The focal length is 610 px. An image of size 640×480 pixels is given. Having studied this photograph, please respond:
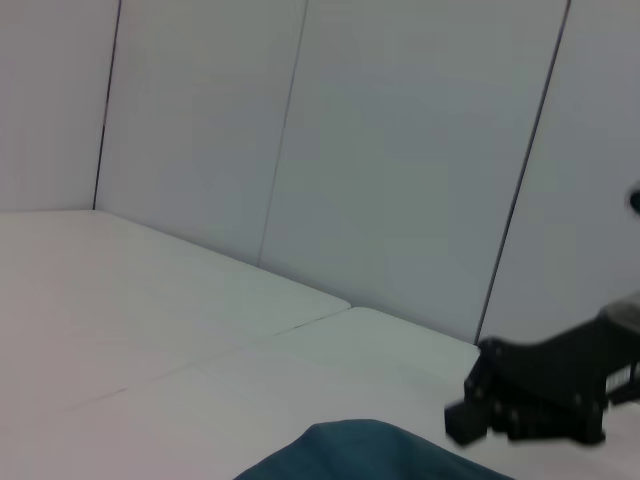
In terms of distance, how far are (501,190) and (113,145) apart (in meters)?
0.720

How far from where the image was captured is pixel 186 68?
1048 mm

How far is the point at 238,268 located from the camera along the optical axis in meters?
0.976

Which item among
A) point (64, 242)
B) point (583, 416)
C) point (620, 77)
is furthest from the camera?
point (64, 242)

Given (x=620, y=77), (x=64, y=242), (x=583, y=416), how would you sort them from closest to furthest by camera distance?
(x=583, y=416) → (x=620, y=77) → (x=64, y=242)

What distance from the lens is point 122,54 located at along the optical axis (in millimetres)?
1117

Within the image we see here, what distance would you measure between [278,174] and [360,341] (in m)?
0.341

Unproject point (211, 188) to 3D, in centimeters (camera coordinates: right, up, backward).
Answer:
(-17.5, 9.4, -104.9)

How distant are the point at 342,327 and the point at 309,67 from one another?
405mm

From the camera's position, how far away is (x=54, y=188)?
108.5 centimetres

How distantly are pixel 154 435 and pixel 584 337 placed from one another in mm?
330

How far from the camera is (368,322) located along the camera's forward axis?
83.8 cm

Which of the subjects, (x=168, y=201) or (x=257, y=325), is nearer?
(x=257, y=325)

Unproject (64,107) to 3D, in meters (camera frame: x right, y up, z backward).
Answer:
(-0.427, 0.233, -1.057)

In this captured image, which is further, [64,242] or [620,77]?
[64,242]

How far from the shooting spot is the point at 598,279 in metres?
0.765

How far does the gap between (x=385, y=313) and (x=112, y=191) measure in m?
0.592

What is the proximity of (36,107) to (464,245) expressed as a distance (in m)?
0.721

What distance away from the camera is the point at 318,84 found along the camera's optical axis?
928mm

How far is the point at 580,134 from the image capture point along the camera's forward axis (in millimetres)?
758

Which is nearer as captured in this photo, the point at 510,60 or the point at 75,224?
the point at 510,60

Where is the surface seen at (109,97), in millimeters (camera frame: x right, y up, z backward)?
(-378, 271, -1140)

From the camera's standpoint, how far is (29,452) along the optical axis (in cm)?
41.3
